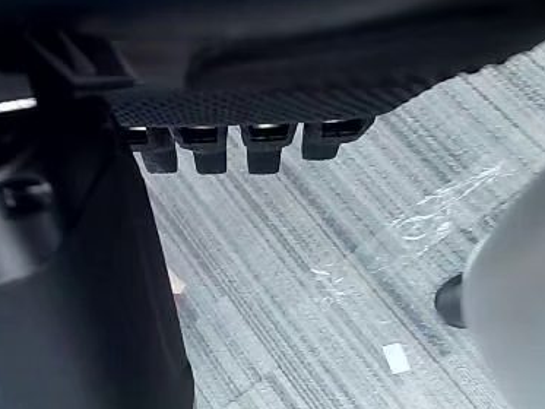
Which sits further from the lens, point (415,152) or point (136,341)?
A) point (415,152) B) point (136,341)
A
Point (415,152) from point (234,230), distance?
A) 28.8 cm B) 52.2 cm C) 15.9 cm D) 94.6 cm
A
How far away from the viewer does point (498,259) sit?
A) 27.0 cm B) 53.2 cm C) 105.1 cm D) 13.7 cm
D
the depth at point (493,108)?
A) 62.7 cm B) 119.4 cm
A
